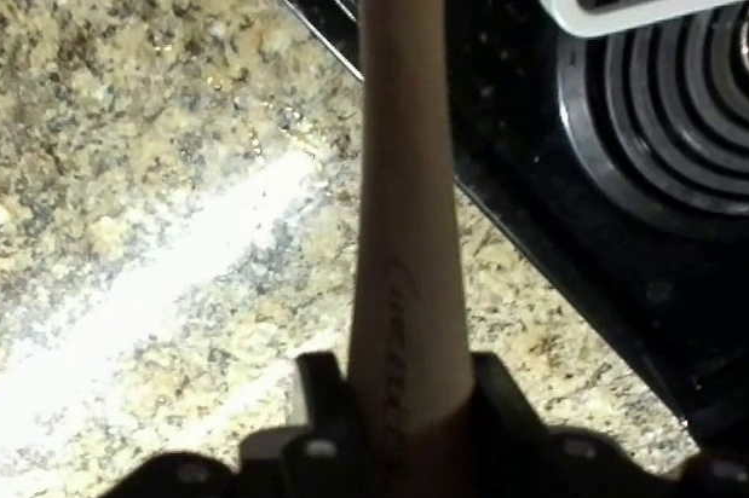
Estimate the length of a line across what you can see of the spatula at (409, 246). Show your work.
Actual size ≈ 1.8 cm
Edges: (358, 246), (460, 246)
Size in pixels = 460 − 358 = 102 px
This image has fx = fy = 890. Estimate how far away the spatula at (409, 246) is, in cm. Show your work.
Depth = focal length × actual size ÷ size in pixels = 890 × 1.8 ÷ 102 = 15.7 cm
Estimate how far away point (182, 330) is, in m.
0.569
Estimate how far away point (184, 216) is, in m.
0.519
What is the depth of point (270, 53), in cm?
46.1
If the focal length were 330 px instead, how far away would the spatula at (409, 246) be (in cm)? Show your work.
Depth = focal length × actual size ÷ size in pixels = 330 × 1.8 ÷ 102 = 5.8 cm
